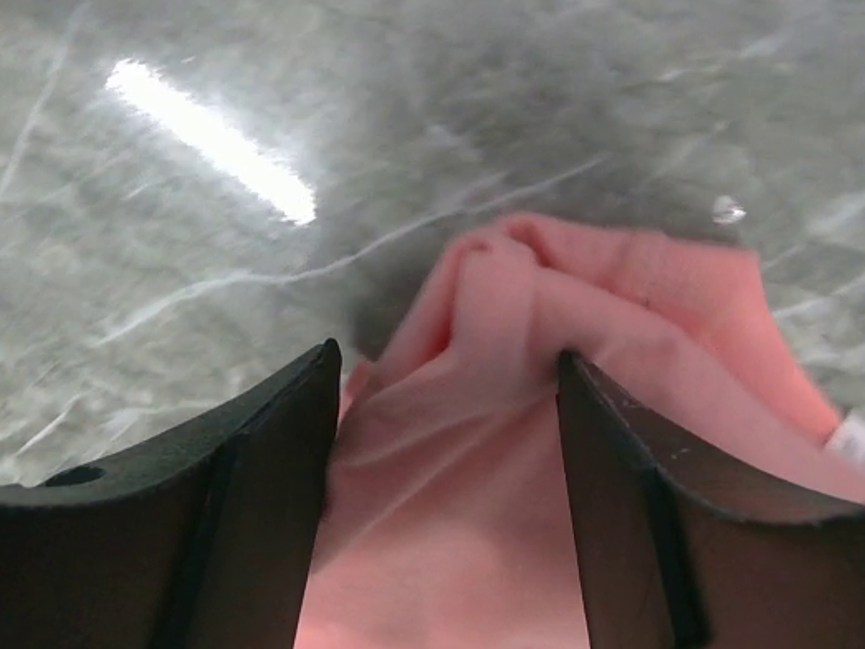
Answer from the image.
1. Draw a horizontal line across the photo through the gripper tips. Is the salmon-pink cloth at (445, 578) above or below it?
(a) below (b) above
a
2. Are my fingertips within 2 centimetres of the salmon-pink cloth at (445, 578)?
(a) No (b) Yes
a
